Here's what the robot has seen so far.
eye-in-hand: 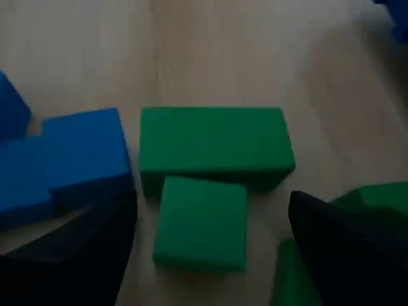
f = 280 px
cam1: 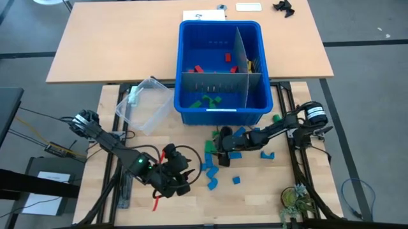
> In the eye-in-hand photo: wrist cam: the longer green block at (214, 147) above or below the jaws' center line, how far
21 millimeters up
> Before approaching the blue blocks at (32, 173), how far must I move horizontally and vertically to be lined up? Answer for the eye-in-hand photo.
67 millimeters to the left, 13 millimeters up
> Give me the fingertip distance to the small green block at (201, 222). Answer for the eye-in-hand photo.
19 millimeters
